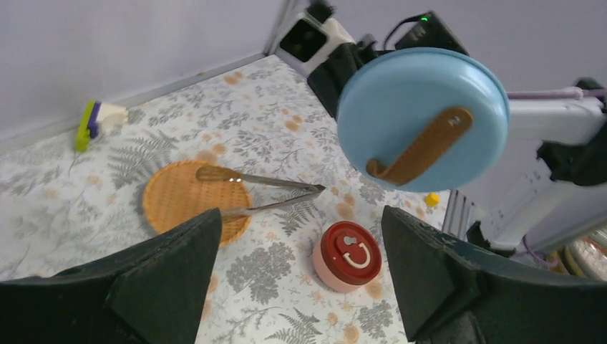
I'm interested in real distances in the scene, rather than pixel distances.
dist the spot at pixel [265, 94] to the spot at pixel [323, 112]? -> 177mm
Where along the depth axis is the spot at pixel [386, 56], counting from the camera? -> 187mm
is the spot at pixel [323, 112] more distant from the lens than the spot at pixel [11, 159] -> yep
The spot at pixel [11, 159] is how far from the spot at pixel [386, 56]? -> 555mm
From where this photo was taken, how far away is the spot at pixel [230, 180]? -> 577mm
